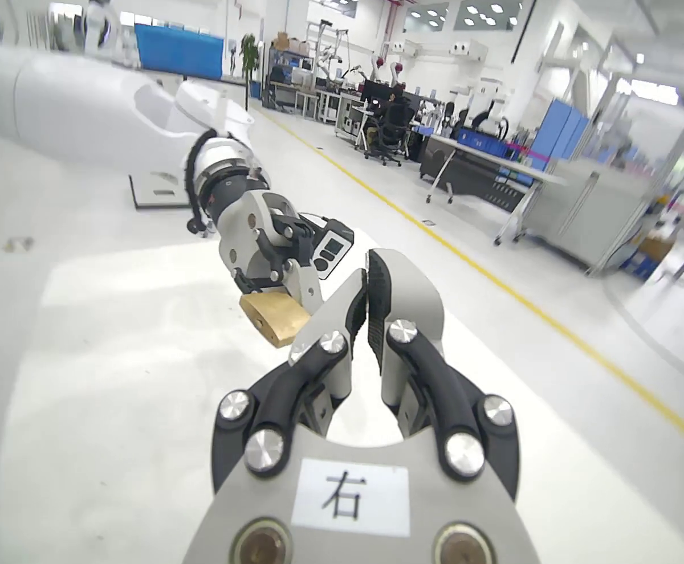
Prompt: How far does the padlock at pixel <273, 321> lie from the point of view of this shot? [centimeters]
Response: 18.5

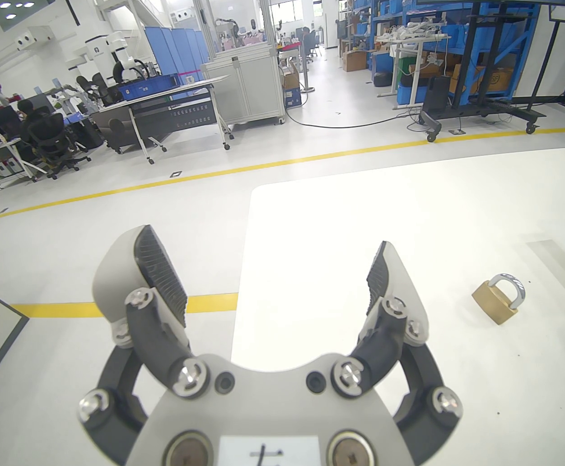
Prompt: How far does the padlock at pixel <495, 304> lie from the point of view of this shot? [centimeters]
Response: 24.4

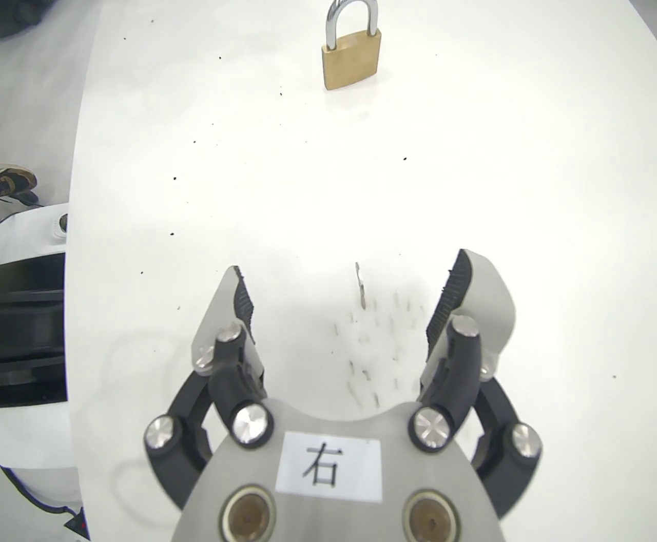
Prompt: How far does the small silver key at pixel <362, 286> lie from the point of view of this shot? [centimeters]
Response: 16.1

